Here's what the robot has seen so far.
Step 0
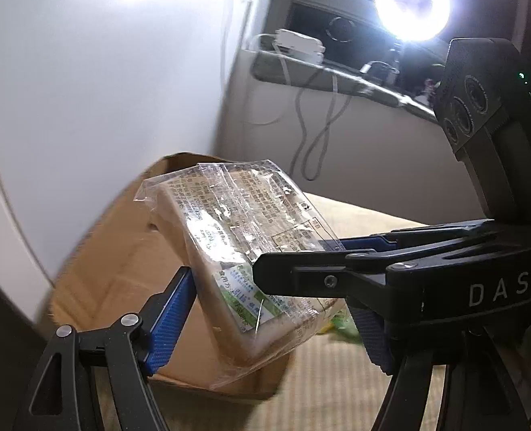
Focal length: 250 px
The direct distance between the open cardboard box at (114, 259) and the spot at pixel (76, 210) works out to 6 centimetres.
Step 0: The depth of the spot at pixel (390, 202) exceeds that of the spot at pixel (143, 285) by 53 centimetres.
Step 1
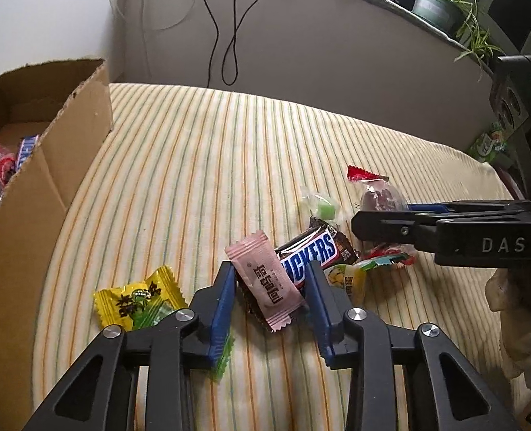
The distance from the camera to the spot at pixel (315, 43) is 44 centimetres.
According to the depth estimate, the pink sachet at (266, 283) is 11 centimetres from the camera.
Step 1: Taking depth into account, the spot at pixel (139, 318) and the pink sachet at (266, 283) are 6 centimetres apart.
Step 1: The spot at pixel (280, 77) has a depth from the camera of 51 centimetres.
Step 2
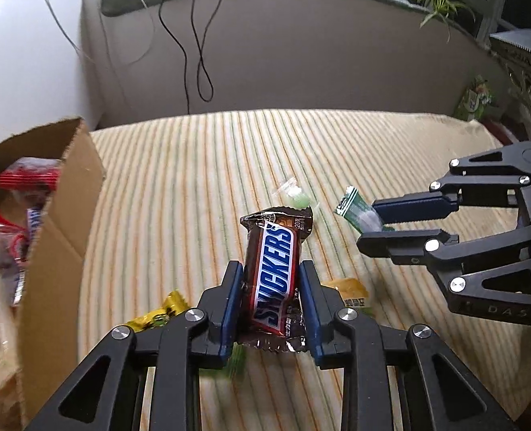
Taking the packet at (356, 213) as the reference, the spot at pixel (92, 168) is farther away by 2 centimetres.
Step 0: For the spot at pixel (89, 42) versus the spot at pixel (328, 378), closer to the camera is the spot at pixel (89, 42).
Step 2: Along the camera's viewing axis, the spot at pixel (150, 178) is 20 centimetres out.
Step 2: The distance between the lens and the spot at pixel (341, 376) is 12 centimetres.
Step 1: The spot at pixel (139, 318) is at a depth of 10 centimetres.
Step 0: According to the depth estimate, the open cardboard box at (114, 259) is 20 centimetres from the camera.
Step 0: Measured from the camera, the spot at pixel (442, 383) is 18 centimetres away.
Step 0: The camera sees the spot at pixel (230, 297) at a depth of 10 centimetres.
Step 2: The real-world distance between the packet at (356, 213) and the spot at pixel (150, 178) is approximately 17 centimetres.
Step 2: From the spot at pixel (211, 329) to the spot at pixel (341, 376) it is 9 centimetres.
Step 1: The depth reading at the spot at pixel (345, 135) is 25 centimetres.
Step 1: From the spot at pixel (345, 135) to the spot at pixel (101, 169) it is 23 centimetres.
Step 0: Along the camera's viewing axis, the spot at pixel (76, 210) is 17 centimetres out.
